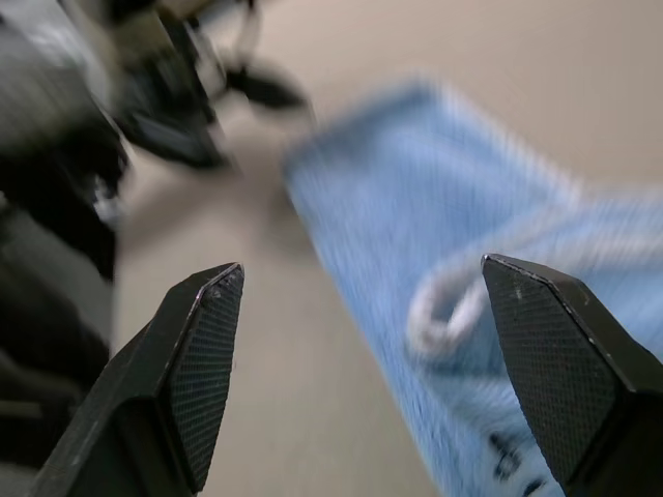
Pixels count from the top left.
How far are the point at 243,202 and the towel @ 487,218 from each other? About 15.1 centimeters.
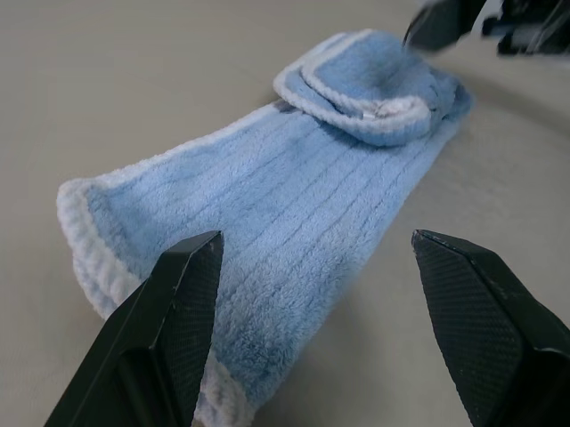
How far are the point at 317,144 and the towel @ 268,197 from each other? About 5.3 centimeters.
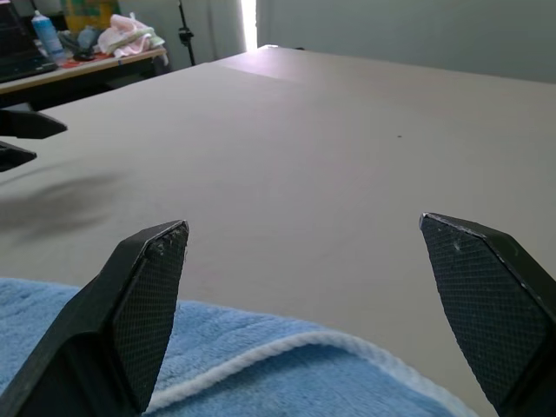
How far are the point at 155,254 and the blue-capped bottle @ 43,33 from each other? About 155.1 centimeters.
